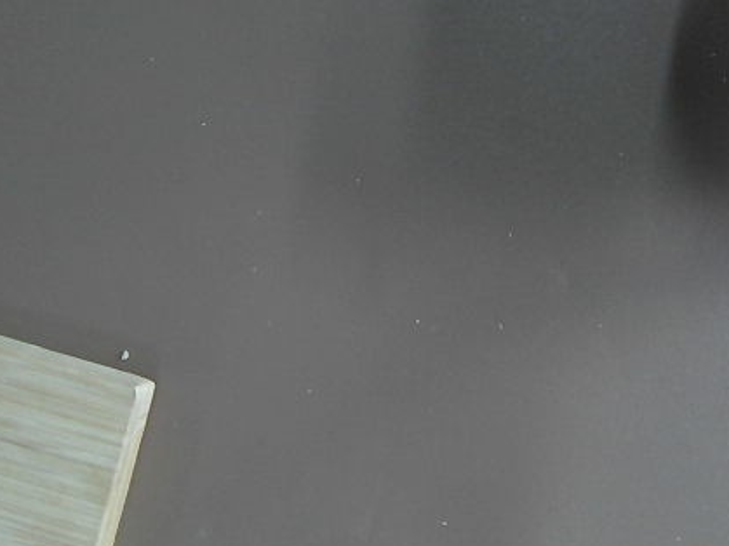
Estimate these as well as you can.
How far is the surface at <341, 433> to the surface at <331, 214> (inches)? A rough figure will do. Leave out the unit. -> 3
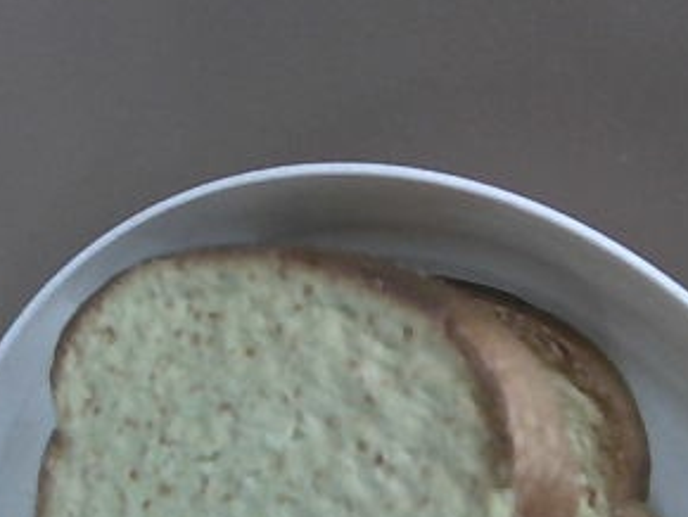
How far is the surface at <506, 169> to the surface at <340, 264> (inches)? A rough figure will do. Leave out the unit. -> 2
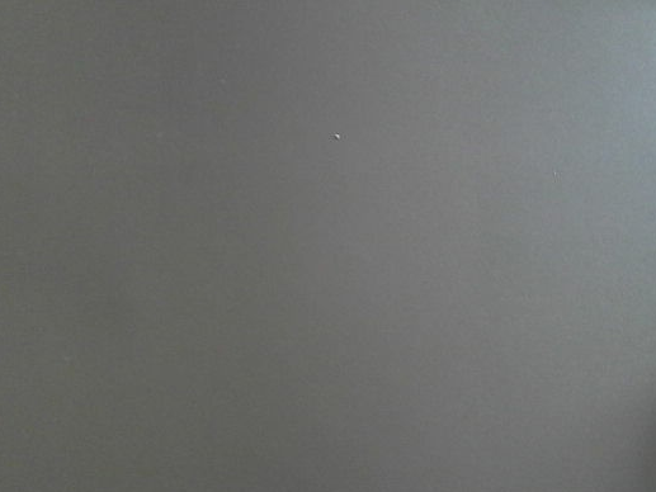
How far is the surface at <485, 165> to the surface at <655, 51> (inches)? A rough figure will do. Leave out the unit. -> 6
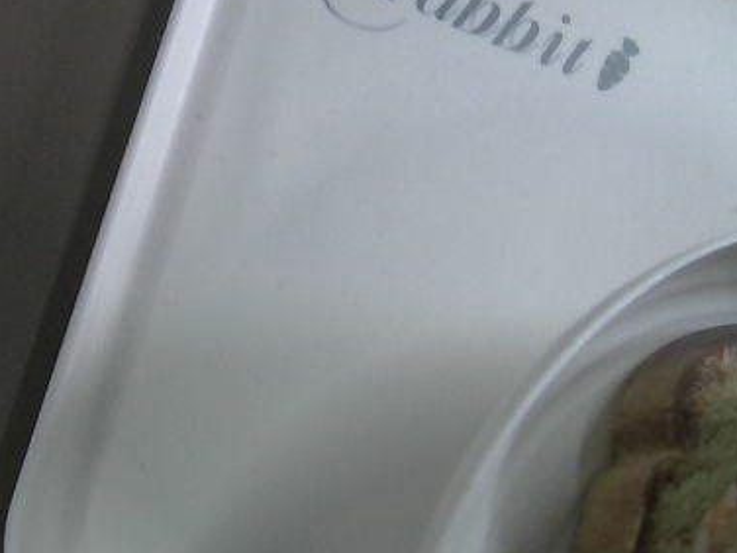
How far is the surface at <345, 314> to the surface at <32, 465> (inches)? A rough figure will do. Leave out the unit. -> 3
